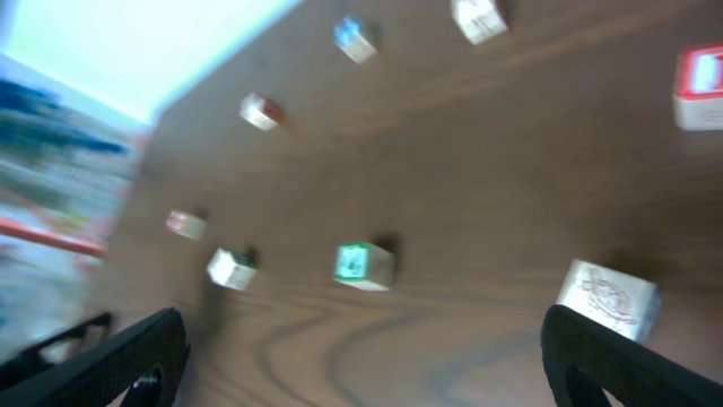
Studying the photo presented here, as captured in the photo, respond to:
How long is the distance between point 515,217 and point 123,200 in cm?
95.8

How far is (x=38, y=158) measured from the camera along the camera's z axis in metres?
0.966

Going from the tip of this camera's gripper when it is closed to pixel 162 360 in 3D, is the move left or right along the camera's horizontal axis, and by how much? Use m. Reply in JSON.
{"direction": "left", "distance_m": 0.046}

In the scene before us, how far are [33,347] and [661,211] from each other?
0.466 meters

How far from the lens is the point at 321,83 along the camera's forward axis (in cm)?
46.9

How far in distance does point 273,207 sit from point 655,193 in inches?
13.94

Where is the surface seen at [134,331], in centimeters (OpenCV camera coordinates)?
(-4.8, 2.8, 7.8)

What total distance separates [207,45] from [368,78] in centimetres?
55.4

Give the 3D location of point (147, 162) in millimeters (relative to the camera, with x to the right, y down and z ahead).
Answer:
(-511, -96, 884)

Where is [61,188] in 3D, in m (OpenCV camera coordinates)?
(-0.814, -0.037, 0.996)

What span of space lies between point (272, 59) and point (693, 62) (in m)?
0.548

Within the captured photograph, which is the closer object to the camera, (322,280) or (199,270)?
(322,280)

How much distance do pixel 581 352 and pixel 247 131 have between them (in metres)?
0.550

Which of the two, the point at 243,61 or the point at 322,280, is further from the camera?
the point at 243,61

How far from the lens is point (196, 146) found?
0.696 meters

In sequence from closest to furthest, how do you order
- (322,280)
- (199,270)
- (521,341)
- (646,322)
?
1. (646,322)
2. (521,341)
3. (322,280)
4. (199,270)

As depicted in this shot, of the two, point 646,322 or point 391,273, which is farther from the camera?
point 391,273

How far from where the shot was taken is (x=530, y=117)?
0.847 ft

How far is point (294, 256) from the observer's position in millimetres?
376

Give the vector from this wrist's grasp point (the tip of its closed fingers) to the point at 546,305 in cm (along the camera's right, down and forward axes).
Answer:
(10.8, 2.5, 11.4)

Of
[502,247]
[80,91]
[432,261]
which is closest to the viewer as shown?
[502,247]

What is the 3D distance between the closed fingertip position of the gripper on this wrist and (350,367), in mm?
207

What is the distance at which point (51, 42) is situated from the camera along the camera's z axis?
841 millimetres

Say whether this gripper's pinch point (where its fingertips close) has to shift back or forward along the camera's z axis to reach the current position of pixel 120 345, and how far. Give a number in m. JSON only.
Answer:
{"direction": "back", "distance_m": 0.022}

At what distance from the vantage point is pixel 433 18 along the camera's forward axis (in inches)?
14.49

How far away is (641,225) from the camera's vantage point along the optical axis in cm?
19.3

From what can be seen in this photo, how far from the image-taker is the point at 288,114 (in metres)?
0.494
